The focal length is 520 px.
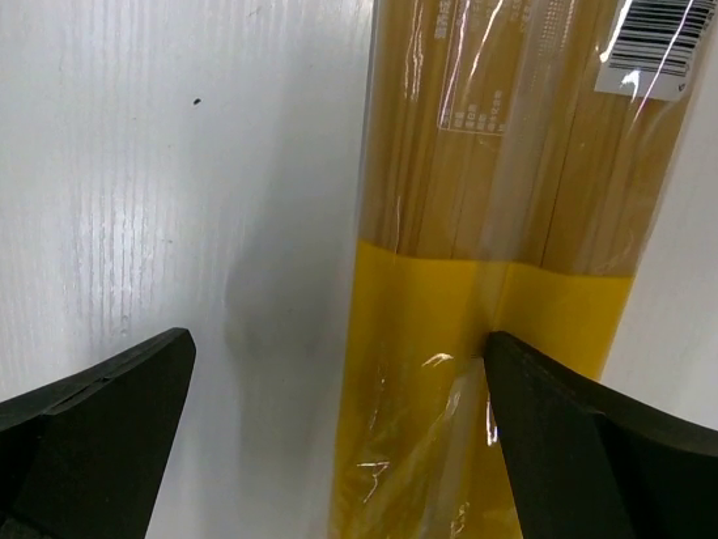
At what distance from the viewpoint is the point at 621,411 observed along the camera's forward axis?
0.09 metres

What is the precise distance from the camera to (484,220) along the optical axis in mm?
134

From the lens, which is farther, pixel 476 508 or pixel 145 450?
pixel 476 508

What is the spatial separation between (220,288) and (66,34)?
83 mm

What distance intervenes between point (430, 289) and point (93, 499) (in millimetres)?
91

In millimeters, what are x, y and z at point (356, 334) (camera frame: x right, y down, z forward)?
(-1, 19, 154)

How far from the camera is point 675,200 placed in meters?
0.16

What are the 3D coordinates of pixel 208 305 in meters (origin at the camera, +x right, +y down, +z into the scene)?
(-0.049, 0.012, 0.167)

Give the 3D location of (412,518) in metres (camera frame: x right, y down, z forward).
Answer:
(0.017, 0.081, 0.165)

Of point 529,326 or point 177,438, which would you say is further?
point 177,438

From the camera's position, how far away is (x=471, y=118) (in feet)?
0.41

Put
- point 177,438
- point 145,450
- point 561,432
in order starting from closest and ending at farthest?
point 561,432, point 145,450, point 177,438

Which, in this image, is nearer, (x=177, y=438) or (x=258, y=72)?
(x=258, y=72)

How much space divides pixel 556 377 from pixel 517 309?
0.136 ft

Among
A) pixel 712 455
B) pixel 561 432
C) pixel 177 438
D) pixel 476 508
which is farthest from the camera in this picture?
pixel 177 438

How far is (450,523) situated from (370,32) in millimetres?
153

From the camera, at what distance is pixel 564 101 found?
12.4cm

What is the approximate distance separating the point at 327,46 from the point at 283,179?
0.129ft

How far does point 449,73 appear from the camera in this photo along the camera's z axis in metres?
0.12

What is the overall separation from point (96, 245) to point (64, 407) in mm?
85

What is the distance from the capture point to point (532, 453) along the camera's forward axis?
111 millimetres

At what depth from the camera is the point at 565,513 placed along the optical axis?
0.306 feet

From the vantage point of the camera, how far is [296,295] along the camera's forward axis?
16.7 centimetres
